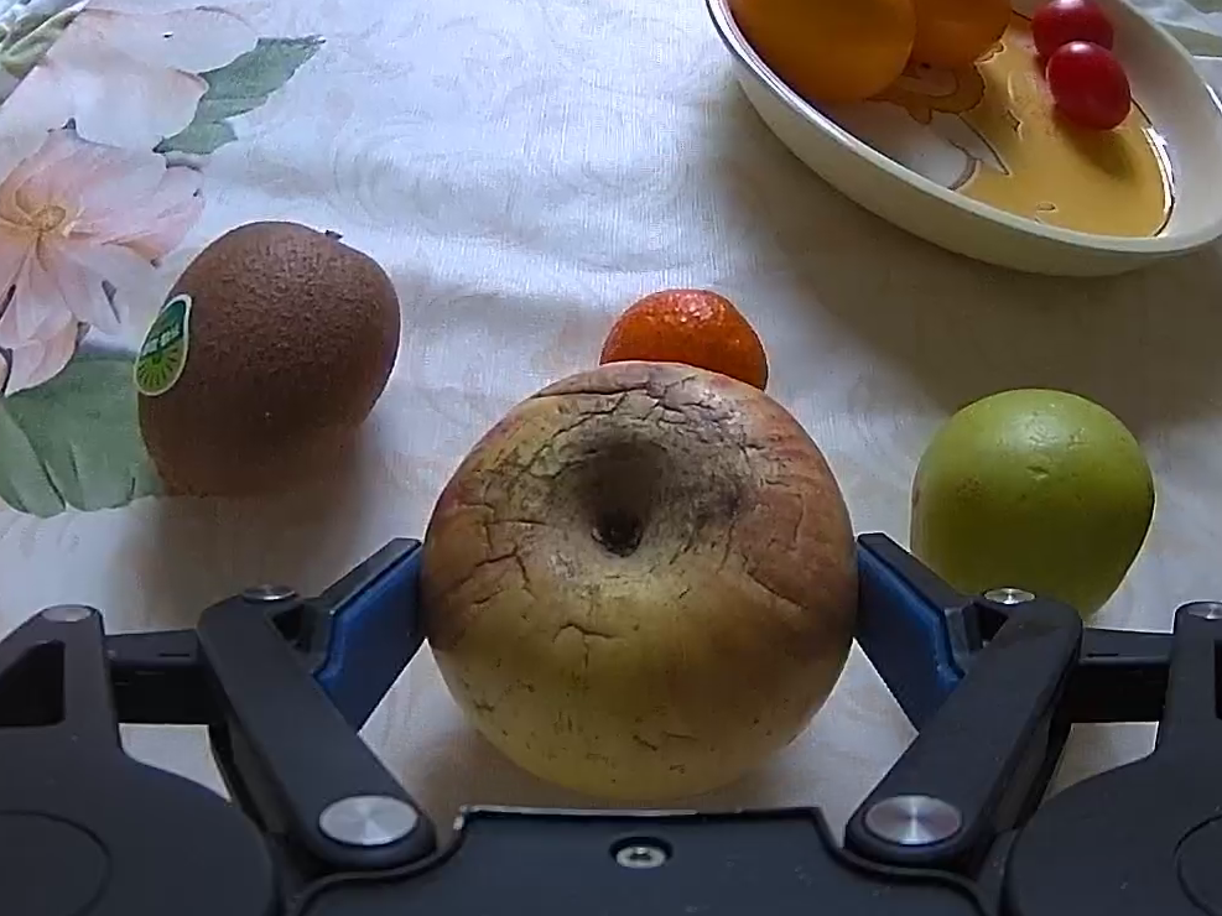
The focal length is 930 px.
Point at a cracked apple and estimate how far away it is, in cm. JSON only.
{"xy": [640, 576], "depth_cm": 11.4}
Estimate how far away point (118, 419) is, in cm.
18.8
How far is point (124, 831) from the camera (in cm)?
5.4
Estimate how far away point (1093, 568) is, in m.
0.156
